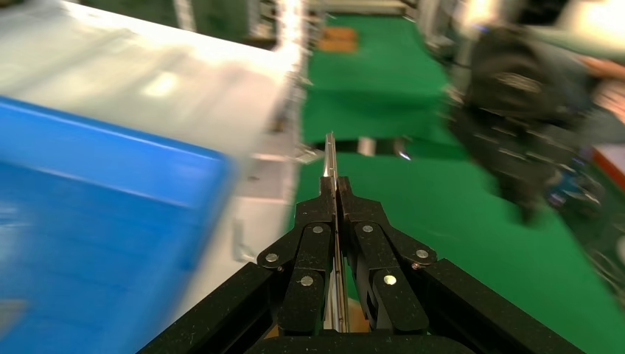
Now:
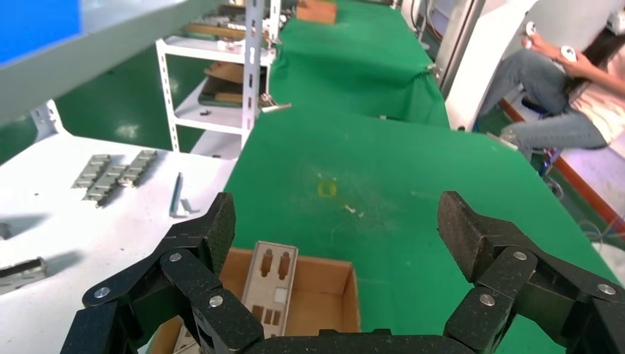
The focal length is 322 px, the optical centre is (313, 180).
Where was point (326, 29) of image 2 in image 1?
[348, 58]
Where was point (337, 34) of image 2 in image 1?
[359, 63]
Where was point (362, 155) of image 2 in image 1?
[390, 199]
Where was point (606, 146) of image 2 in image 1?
out of view
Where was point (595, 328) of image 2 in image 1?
on the gripper
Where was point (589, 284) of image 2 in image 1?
on the gripper
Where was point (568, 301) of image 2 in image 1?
on the gripper
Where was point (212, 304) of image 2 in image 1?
on the gripper
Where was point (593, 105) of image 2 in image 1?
out of view
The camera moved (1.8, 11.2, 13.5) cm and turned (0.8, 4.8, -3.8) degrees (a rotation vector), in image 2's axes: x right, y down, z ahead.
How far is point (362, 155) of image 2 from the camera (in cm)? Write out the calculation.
Same point in image 1: (390, 199)
Lens distortion: small
Without the rotation = (390, 199) rotated by (-0.8, -4.8, 3.8) degrees = (361, 207)
Shift in y = 207 - 155 = 52 px
Pixels from centre = 207 - 180 = 27 px
Depth = (focal length * move down - pixels from centre * move ahead) / shift = (322 * 11.2 - 27 * 13.5) / 52 = (3606.4 - 364.5) / 52 = 3241.9 / 52 = 62.3 cm
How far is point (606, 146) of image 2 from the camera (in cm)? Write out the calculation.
Same point in image 1: out of view, so can't triangulate
Depth by eye ~ 148.1 cm
